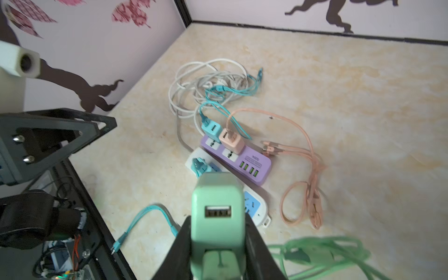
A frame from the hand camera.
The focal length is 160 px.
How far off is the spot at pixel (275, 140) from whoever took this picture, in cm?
34.2 cm

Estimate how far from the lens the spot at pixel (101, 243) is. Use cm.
35.4 cm

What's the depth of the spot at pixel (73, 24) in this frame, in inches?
19.2 in

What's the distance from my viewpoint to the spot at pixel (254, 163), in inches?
11.9 in

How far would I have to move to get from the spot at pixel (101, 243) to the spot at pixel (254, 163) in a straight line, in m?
0.380 m

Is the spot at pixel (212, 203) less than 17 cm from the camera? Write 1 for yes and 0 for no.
1

